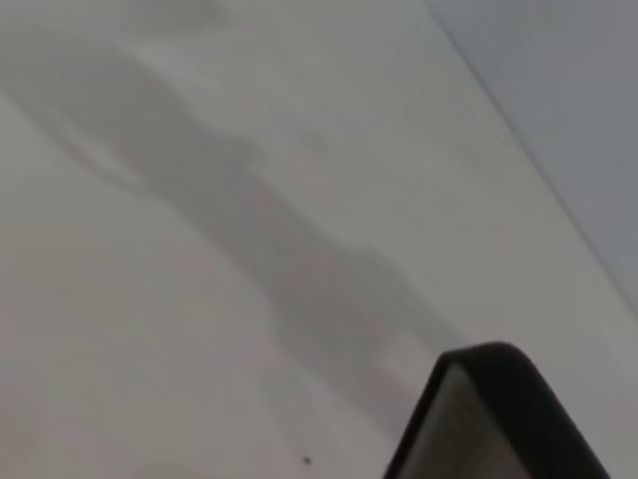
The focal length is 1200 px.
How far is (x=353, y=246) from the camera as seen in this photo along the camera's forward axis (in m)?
0.38

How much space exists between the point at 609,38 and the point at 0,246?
34.3 centimetres

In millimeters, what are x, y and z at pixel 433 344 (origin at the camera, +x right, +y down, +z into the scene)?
(35, 32, 370)

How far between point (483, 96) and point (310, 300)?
27.3 cm

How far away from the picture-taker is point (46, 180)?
0.30m

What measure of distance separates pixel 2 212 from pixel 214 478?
79 millimetres

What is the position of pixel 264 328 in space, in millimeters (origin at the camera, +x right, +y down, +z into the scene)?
(-14, 23, 317)

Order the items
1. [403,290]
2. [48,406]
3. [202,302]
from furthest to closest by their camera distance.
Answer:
[403,290], [202,302], [48,406]

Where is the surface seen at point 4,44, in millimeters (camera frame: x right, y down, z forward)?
(-85, -53, 338)

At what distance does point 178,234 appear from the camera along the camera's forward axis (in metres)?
0.32

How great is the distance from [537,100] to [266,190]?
23.2 cm

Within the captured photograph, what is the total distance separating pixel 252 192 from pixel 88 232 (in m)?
0.08

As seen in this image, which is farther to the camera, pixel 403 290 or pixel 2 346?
pixel 403 290

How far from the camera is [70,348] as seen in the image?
264 mm

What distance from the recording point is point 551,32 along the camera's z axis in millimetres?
564

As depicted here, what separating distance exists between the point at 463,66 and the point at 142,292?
1.119ft

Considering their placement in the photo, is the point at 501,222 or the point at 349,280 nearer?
the point at 349,280

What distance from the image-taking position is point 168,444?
0.26m

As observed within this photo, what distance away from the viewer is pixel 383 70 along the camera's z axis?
520mm

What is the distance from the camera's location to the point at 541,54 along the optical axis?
567 mm

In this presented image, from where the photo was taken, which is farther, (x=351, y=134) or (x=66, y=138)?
(x=351, y=134)

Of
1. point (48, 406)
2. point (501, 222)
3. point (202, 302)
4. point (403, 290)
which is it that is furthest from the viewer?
point (501, 222)

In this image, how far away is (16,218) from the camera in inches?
11.21
